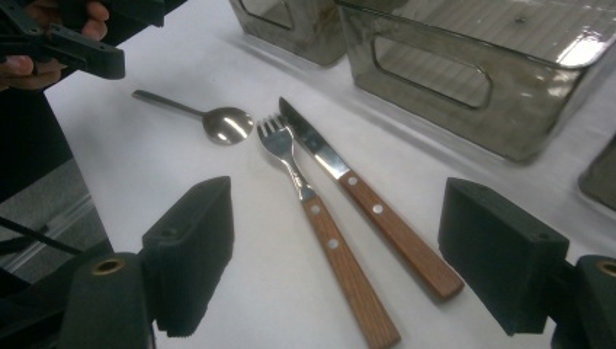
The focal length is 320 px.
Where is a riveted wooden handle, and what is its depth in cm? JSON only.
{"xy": [435, 272], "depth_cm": 16.7}
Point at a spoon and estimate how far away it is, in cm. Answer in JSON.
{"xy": [227, 122], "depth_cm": 28.9}
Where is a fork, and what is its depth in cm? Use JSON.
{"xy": [377, 326], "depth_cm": 16.0}
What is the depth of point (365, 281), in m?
0.174
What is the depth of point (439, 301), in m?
0.167
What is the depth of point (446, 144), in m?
0.219
